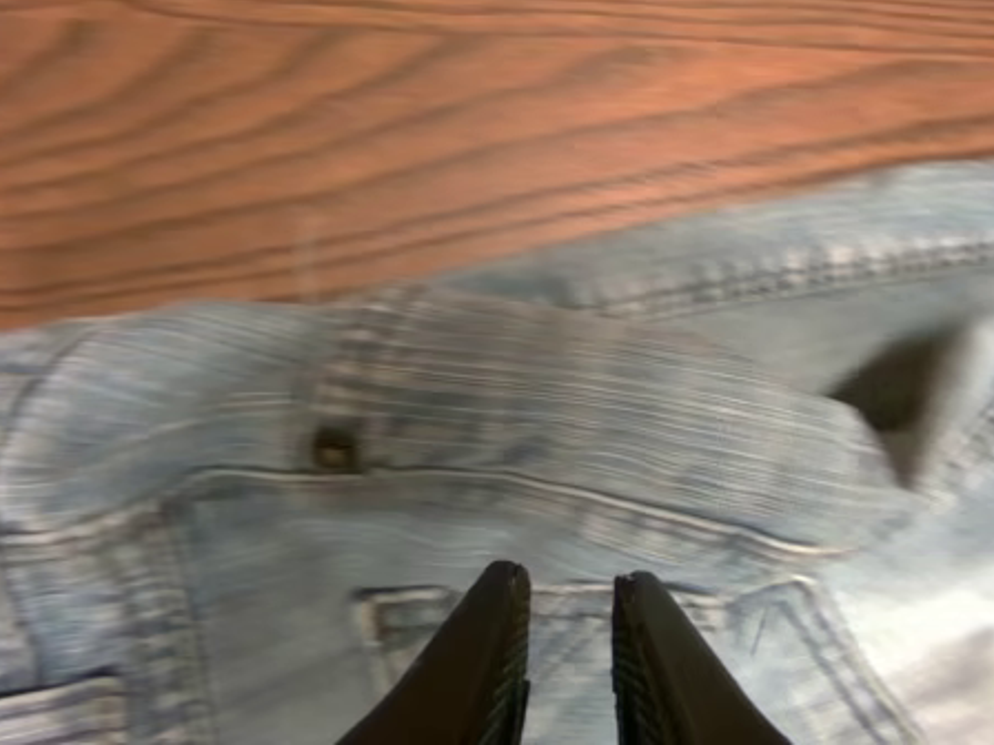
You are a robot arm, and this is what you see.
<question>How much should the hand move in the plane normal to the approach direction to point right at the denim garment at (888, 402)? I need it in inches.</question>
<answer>Move the gripper 3.4 in to the right and 1.2 in down.</answer>
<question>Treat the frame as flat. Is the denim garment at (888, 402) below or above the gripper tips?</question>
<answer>The denim garment at (888, 402) appears above the gripper tips in the frame.</answer>
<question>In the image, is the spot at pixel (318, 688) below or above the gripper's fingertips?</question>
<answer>The spot at pixel (318, 688) appears below the gripper's fingertips in the image.</answer>
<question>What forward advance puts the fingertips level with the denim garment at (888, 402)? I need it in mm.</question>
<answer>The denim garment at (888, 402) is 103 mm ahead.</answer>
